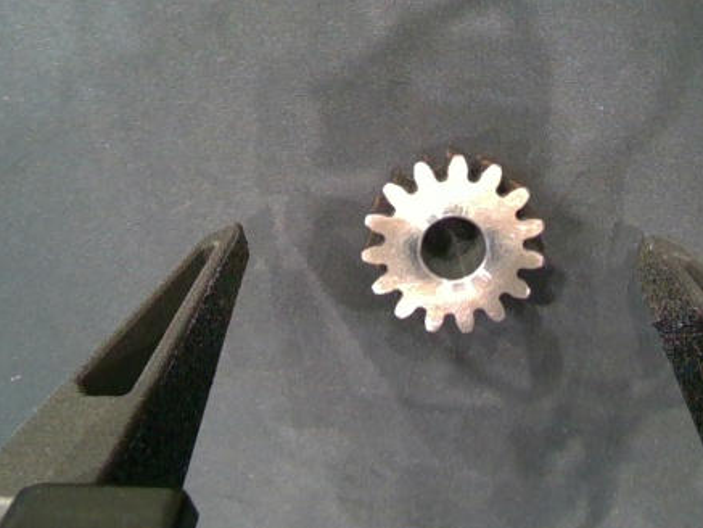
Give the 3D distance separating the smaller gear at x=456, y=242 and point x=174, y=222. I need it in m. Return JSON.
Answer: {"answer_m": 0.081}
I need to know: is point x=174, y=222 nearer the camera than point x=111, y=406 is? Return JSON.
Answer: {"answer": false}
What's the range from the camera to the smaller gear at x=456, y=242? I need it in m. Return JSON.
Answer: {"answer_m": 0.141}
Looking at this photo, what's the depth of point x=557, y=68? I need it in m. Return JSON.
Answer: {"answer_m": 0.132}
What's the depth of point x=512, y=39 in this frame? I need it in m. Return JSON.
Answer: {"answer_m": 0.131}
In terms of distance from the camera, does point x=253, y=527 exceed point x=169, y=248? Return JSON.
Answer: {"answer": true}
